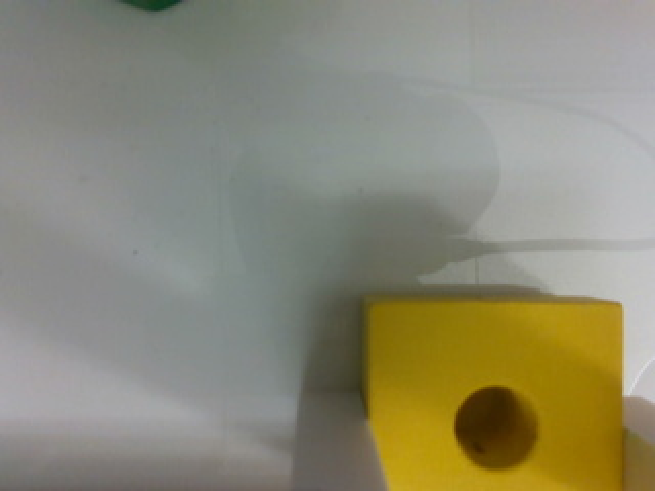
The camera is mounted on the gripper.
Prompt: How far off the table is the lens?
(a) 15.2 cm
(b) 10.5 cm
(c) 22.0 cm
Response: (a)

